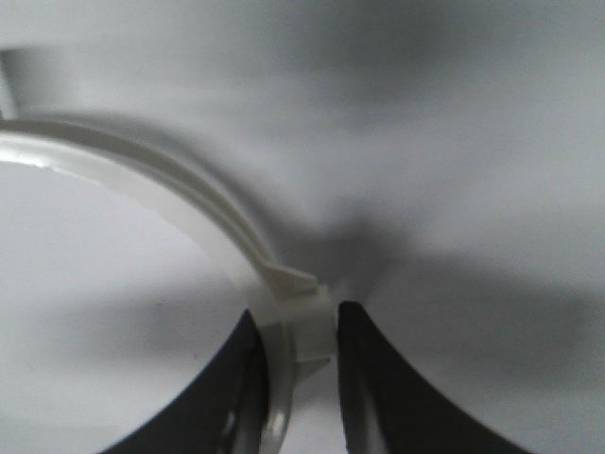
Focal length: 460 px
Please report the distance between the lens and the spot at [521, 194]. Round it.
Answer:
12 centimetres.
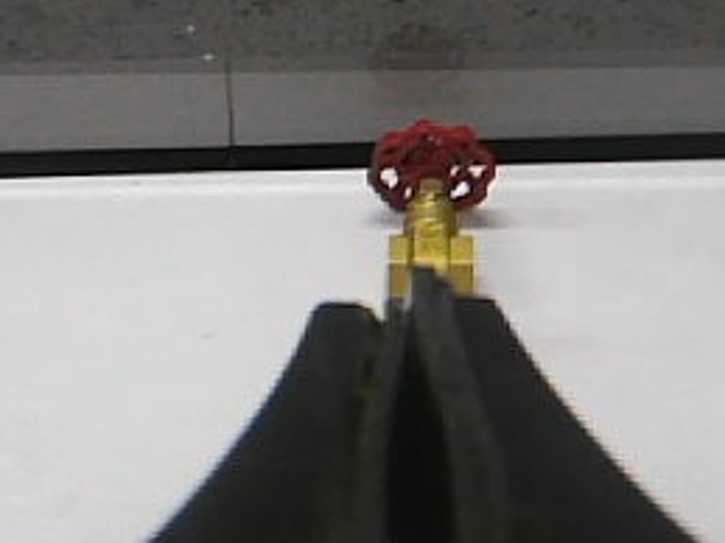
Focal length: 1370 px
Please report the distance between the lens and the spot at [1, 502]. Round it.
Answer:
45 centimetres.
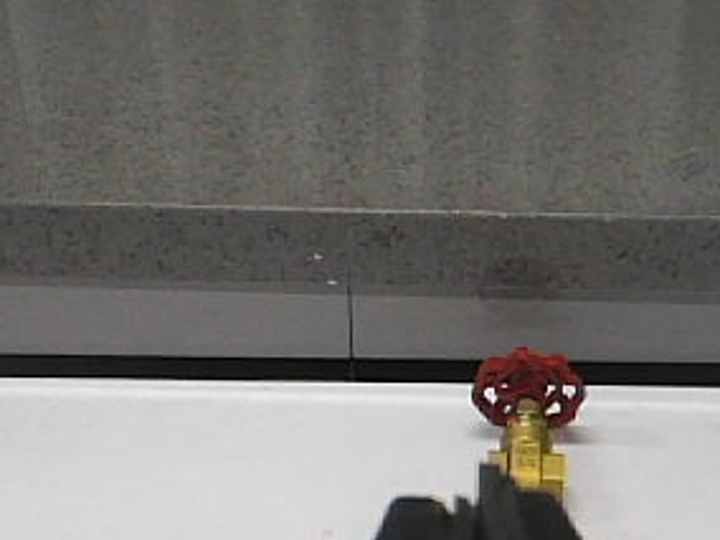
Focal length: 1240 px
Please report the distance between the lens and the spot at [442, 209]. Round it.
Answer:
57 centimetres.
